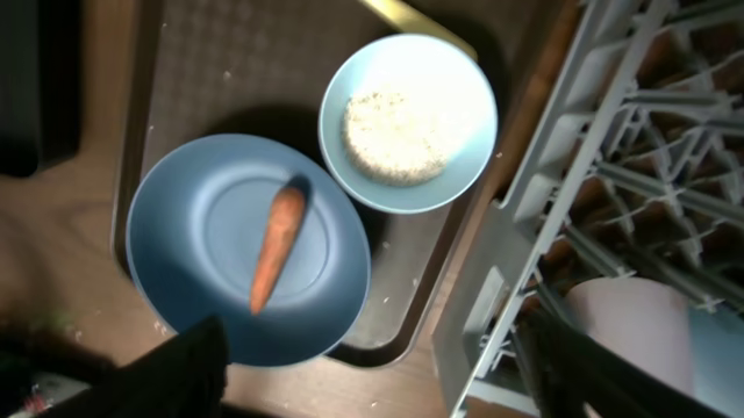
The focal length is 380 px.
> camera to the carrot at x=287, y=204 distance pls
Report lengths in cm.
Around 30.4 cm.
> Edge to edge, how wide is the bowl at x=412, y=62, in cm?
Looks like 12.2 cm.
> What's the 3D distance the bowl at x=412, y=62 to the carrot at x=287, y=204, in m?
Estimated: 0.144 m.
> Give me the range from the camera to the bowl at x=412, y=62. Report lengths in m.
Somewhere near 0.263 m.
